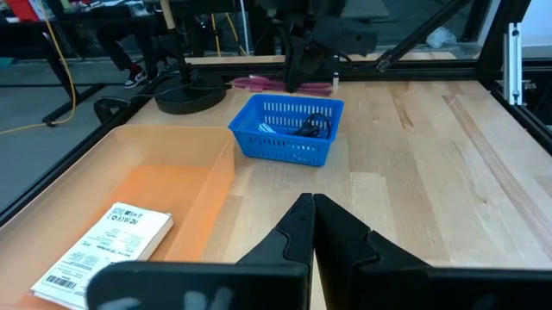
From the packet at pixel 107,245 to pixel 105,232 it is 2 centimetres.
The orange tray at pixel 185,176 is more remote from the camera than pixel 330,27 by 12 centimetres.
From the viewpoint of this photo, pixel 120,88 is 288 centimetres away.
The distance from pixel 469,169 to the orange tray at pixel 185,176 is 41 centimetres.
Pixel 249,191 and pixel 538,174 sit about 39 centimetres from each other.
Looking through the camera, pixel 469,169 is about 38 centimetres away.
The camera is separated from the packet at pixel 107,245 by 31 centimetres.
